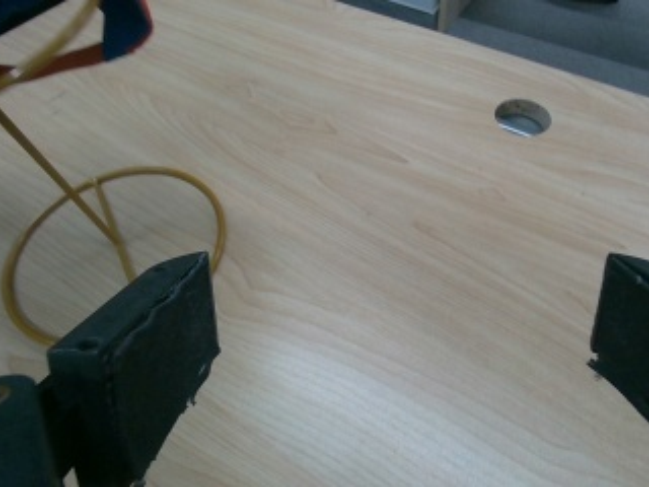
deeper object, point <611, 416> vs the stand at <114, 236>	the stand at <114, 236>
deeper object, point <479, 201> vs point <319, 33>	point <319, 33>
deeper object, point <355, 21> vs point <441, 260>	point <355, 21>
